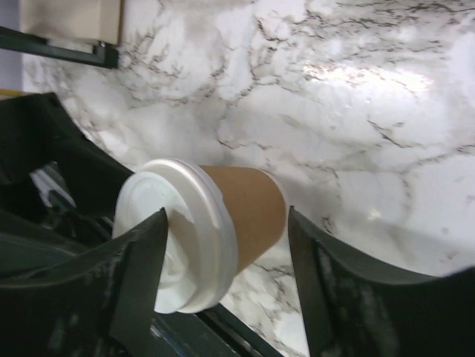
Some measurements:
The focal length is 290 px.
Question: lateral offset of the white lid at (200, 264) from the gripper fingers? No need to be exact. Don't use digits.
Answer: left twelve millimetres

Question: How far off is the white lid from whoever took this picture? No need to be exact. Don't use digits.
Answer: one hundred thirty-seven millimetres

